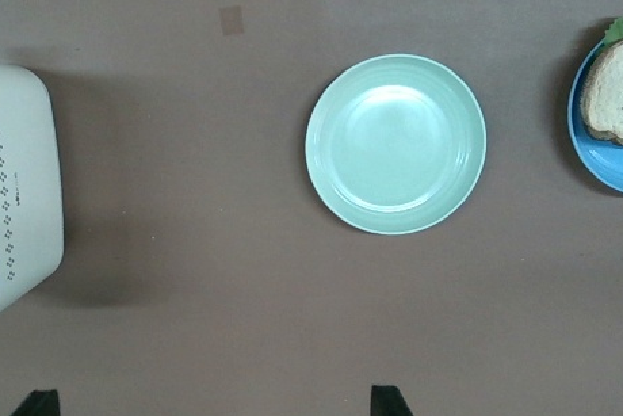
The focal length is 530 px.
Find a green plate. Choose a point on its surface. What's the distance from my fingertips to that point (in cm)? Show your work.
Where the fingertips would meet: at (219, 399), depth ≈ 16.4 cm
Green plate: at (397, 128), depth ≈ 59.6 cm
Ahead = object depth - fingertip depth = 59.6 - 16.4 = 43.2 cm
Right of the fingertips ≈ 17.5 cm
Down from the fingertips ≈ -14.5 cm
Distance = sqrt(ahead^2 + right^2 + down^2) = sqrt(43.2^2 + 17.5^2 + (-14.5)^2) = 48.8 cm
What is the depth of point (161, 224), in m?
0.625
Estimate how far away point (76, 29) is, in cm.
59.0
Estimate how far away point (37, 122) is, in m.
0.546
